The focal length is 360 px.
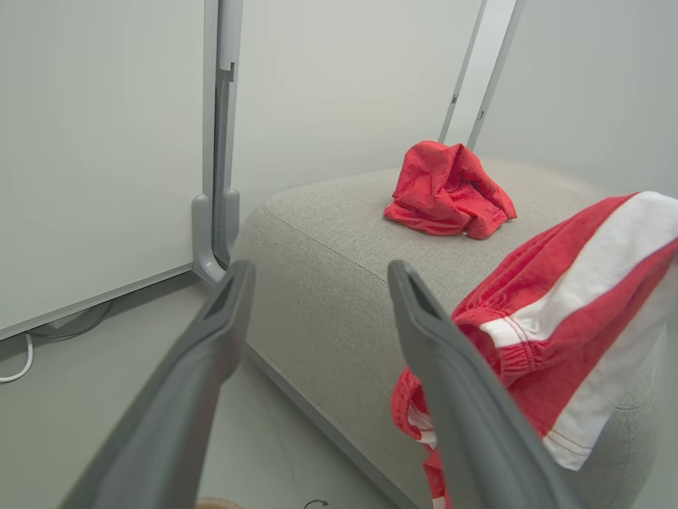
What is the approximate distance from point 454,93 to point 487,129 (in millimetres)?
201

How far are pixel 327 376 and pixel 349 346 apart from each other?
6.8 centimetres

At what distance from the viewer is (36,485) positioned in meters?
0.445

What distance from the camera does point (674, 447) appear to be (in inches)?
26.89

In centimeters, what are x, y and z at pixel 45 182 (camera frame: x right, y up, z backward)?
(-44.3, 10.8, -51.1)

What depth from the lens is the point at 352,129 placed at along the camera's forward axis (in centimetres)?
102.7

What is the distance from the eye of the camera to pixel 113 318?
0.721 m

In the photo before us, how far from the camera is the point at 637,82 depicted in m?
1.066

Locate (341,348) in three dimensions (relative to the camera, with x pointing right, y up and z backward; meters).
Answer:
(0.003, -0.112, -0.423)

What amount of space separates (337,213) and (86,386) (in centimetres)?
51.6

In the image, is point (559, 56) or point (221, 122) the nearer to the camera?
point (221, 122)

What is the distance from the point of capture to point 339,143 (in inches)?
40.07

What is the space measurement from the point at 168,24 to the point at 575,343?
679mm

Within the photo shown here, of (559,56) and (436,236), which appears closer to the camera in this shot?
(436,236)

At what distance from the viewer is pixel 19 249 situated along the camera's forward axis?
521 millimetres

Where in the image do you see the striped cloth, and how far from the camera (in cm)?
(565, 315), 18.2 cm

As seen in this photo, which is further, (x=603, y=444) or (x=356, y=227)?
(x=356, y=227)

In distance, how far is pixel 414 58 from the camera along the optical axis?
109.6 centimetres
